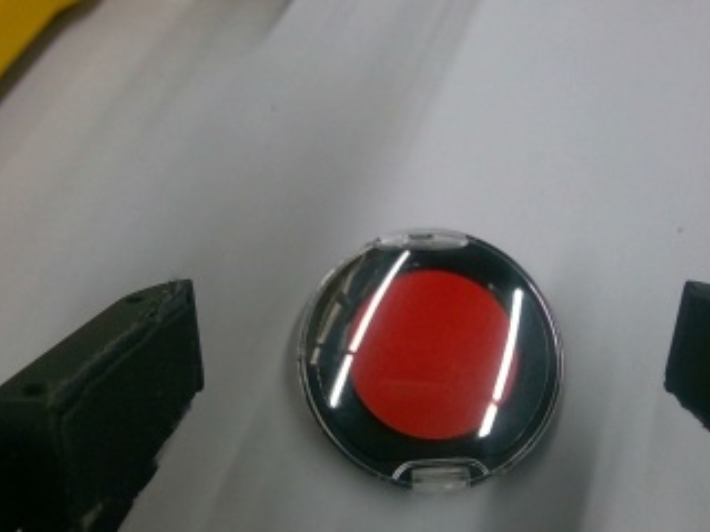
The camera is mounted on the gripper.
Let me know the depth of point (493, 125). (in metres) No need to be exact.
Looks like 0.15 metres.
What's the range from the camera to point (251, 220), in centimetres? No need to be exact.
The camera is 14 centimetres from point (251, 220).
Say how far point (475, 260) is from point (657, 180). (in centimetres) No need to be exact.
I get 7 centimetres.
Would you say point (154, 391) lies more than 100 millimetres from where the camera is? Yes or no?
No.
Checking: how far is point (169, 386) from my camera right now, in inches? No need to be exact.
Point (169, 386) sits about 3 inches away.
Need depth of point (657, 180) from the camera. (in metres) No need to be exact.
0.14 metres.
